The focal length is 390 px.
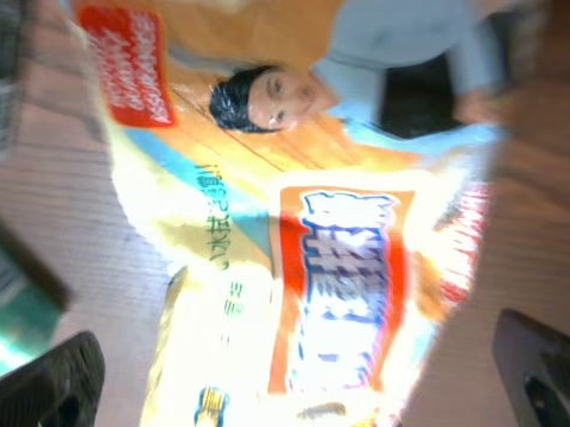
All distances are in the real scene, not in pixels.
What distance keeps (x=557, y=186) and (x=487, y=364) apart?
0.099 metres

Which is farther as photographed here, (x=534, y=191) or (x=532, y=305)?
(x=532, y=305)

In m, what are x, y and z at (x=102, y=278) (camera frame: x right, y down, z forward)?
(-0.080, 0.029, 0.169)

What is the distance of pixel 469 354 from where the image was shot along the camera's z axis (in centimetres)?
19.3

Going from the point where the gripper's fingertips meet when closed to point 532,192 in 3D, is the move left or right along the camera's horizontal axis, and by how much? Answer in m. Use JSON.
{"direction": "right", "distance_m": 0.099}

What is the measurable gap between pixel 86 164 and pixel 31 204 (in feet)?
0.100

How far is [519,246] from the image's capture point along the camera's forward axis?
164mm

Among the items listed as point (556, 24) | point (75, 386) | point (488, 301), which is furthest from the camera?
point (488, 301)

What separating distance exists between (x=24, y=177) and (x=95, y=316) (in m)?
0.071

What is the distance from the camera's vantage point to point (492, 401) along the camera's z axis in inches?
8.28

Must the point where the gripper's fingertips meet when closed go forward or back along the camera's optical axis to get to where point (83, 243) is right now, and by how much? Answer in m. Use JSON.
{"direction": "forward", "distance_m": 0.066}

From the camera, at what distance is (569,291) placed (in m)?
0.176

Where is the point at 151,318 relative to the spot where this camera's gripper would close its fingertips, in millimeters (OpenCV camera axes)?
(-62, 15, 85)

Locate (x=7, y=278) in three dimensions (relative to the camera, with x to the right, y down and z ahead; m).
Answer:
(-0.114, 0.027, 0.158)

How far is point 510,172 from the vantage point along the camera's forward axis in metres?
0.148

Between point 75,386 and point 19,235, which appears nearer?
point 75,386

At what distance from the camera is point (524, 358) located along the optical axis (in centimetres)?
8.2

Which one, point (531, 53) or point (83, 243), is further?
point (83, 243)

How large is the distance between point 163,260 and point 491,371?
175mm

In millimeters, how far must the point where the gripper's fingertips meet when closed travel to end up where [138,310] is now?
107

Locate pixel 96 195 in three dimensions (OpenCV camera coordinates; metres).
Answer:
(-0.074, -0.007, 0.151)

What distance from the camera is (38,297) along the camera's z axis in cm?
16.7

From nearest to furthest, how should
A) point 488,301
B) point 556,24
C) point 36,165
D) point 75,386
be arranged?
point 75,386, point 556,24, point 36,165, point 488,301

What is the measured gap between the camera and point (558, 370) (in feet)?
0.236

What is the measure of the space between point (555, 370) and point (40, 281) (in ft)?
0.614

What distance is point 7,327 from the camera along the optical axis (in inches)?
5.99

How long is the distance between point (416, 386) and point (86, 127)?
0.650 ft
